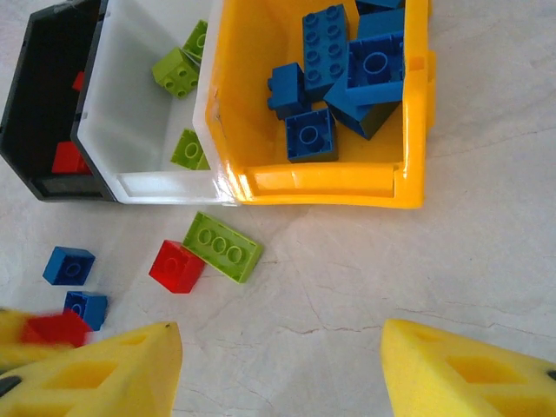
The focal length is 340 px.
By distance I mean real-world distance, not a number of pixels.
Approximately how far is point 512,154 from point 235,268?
0.634 ft

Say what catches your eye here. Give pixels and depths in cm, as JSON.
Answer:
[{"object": "black bin", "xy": [35, 122], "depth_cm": 33.4}, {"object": "orange-yellow bin", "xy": [330, 182], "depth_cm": 20.3}, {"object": "white bin", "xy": [130, 104], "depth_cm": 28.8}]

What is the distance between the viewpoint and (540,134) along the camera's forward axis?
195 mm

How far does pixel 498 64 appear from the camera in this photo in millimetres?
213

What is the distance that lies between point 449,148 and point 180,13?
0.250m

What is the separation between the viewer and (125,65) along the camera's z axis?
0.282 metres

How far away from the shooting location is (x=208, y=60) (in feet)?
0.701

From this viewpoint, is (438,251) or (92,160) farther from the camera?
(92,160)

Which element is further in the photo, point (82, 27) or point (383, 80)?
point (82, 27)

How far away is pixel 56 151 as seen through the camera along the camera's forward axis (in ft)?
1.155

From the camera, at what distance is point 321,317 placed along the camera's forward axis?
22.9cm

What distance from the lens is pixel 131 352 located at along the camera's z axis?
72mm

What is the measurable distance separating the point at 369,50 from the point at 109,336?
0.312 meters

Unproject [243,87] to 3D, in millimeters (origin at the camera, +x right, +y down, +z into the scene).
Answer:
(-20, -80, 223)

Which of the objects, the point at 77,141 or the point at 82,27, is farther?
the point at 82,27

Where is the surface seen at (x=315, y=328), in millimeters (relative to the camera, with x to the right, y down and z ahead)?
(28, 80, 229)

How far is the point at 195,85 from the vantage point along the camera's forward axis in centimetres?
31.5
